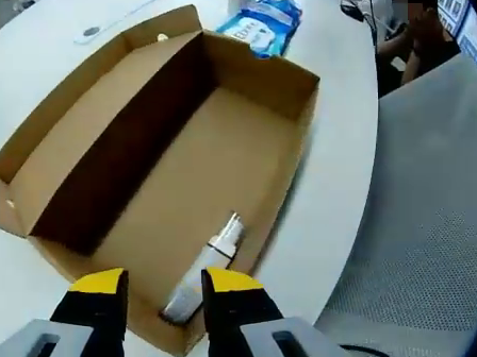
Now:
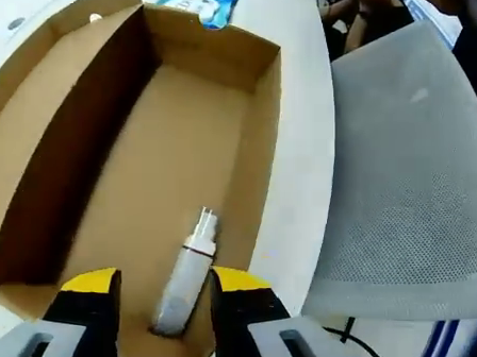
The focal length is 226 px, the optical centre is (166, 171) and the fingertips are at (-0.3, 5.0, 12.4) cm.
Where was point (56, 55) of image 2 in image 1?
[125, 67]
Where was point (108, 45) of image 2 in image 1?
[167, 64]
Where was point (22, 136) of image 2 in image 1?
[86, 130]
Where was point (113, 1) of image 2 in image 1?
[177, 25]
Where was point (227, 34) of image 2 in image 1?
[274, 64]
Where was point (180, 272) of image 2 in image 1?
[199, 266]
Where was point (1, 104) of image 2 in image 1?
[70, 102]
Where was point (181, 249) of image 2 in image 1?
[205, 246]
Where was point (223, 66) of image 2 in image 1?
[271, 93]
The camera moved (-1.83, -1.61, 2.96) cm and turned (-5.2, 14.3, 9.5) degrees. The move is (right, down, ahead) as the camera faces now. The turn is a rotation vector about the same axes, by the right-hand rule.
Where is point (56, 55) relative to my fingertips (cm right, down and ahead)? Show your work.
Same point in image 1: (125, 67)
Lens distortion: too large to triangulate
Depth ≈ 22.0 cm
Right of the camera ≈ -13.0 cm
Down from the camera ≈ -13.9 cm
From the fingertips = (right, down, depth) - fingertips = (-13.0, -13.9, 22.0) - (-0.3, 5.0, 12.4) = (-12.7, -18.9, 9.6) cm
Would closing now pinch that exact spot? no
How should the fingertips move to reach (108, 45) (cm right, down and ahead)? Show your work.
Same point in image 1: (167, 64)
Lens distortion: too large to triangulate
Depth ≈ 16.9 cm
Right of the camera ≈ -5.0 cm
Down from the camera ≈ -11.0 cm
From the fingertips = (right, down, depth) - fingertips = (-5.0, -11.0, 16.9) - (-0.3, 5.0, 12.4) = (-4.7, -16.0, 4.5) cm
Would closing now pinch that exact spot? no
